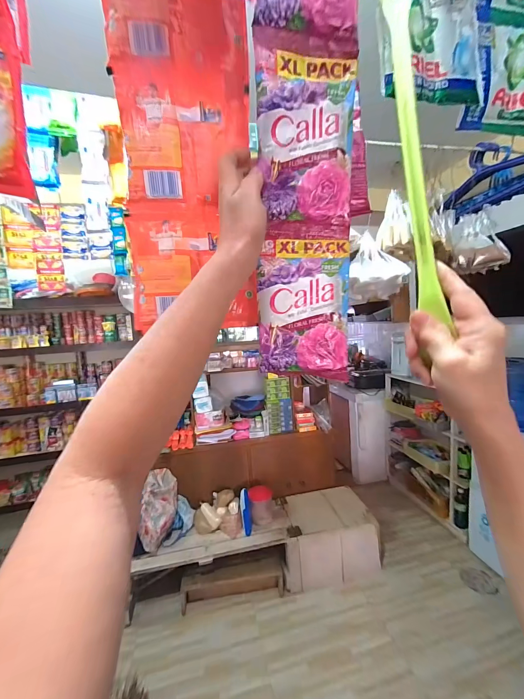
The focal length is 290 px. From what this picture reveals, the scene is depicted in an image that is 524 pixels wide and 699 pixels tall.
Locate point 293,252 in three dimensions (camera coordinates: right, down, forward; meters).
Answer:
(0.038, -0.117, 0.349)

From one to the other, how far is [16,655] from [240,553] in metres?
1.714

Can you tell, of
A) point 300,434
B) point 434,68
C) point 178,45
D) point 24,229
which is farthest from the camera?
point 300,434

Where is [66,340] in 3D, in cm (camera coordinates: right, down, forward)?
(-128.2, -5.9, 189.4)

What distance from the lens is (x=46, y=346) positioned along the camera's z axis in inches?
70.48

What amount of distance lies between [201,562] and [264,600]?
1.411ft

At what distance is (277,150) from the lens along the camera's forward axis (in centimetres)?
31.5

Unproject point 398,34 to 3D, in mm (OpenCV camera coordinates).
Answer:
(135, -313, 287)

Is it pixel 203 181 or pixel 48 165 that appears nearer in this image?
pixel 203 181

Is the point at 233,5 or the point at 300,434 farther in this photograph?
the point at 300,434

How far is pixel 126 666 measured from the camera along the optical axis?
1305 mm

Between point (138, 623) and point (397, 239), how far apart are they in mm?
2170

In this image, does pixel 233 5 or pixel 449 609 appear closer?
pixel 233 5

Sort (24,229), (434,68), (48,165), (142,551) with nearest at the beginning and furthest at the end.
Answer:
(434,68), (48,165), (24,229), (142,551)

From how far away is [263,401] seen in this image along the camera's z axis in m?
1.915

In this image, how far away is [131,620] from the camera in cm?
152.2

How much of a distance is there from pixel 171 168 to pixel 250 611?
6.459ft

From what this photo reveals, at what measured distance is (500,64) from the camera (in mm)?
376

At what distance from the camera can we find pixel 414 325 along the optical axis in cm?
26.9

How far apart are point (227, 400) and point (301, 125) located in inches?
82.20

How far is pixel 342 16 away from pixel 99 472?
1.581 ft

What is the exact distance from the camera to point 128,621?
152.7cm

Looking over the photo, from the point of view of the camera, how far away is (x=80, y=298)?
184.3 centimetres
